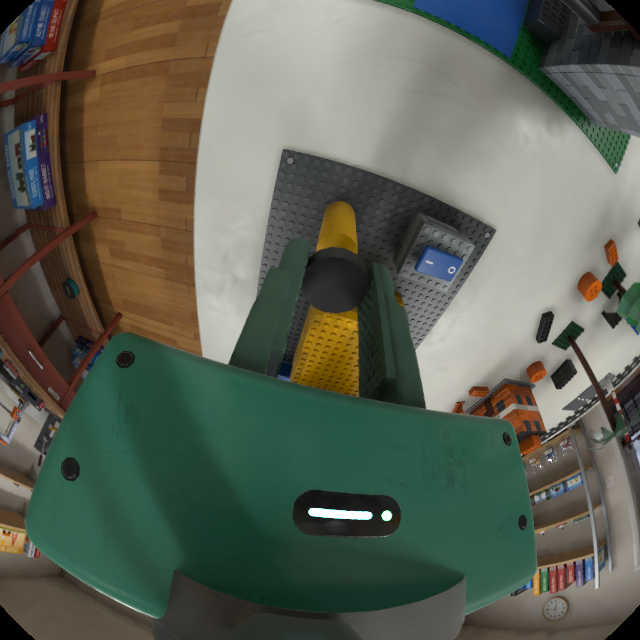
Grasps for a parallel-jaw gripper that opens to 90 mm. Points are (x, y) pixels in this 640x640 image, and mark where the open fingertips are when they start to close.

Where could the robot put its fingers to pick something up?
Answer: [[600, 260], [617, 243]]

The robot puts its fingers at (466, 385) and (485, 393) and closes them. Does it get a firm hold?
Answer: No

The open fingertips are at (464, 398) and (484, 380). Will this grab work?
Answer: Yes

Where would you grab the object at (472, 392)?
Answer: [[467, 399], [486, 379]]

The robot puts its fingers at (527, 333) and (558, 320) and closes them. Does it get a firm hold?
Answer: Yes

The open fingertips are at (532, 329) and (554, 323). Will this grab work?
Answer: Yes

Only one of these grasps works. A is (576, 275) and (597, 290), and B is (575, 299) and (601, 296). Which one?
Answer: A

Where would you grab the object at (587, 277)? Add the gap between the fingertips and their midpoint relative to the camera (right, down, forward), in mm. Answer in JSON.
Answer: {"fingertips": [[574, 299], [598, 268]], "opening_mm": 54, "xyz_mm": [326, -43, 192]}

